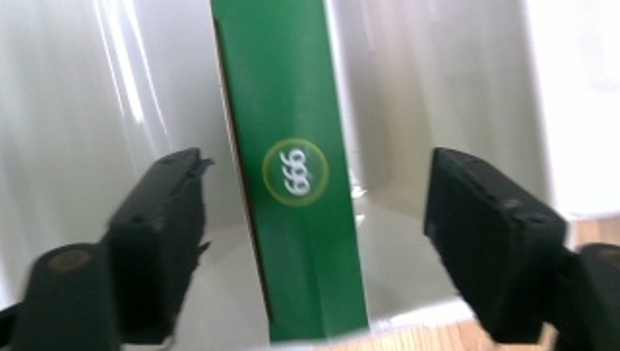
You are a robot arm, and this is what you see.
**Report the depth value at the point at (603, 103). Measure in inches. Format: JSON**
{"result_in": 9.5}

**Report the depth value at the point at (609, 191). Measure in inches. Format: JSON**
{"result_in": 9.9}

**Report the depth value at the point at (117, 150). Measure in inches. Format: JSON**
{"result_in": 9.3}

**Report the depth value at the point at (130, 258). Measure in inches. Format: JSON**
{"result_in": 2.8}

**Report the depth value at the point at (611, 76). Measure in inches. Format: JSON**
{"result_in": 9.4}

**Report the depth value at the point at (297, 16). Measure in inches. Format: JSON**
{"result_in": 4.1}

